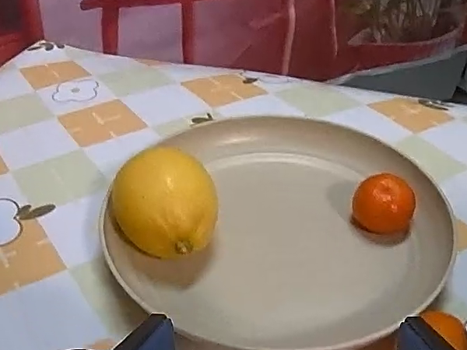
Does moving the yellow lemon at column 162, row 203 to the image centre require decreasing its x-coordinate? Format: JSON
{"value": "no"}
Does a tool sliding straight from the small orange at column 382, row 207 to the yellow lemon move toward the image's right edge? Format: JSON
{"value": "no"}
